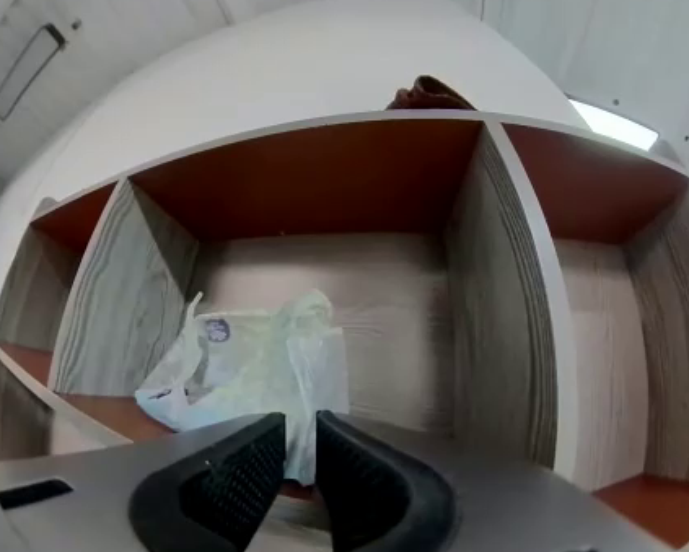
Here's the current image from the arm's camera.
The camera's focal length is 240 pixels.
**Question:** checking depth order, pixel x=406, y=284 or pixel x=64, y=342 nearer the camera? Reply in plain English.
**Answer:** The nearer one is pixel x=64, y=342.

**Question:** If I drew a straight line from pixel x=507, y=223 to pixel x=300, y=227, how long would it be? Reply in plain English.
**Answer:** roughly 19.0 centimetres

**Question:** What depth would a depth sensor at the camera report for pixel x=300, y=227? Reply in plain English.
**Answer:** Close to 25.9 centimetres.

**Question:** Work out how far pixel x=267, y=232 is from the camera's viewpoint. Reply in plain English.
**Answer:** I'd estimate 26.8 centimetres.

**Question:** How far is pixel x=507, y=223 from me, looking through this camera? Reply in plain English.
**Answer:** That's 13.2 centimetres.

**Question:** Guess how far pixel x=427, y=98 is from the lens. Reply in plain English.
**Answer:** Somewhere near 14.5 centimetres.

**Question:** What is the depth value of pixel x=251, y=232? Reply in plain English.
**Answer:** Around 26.7 centimetres.

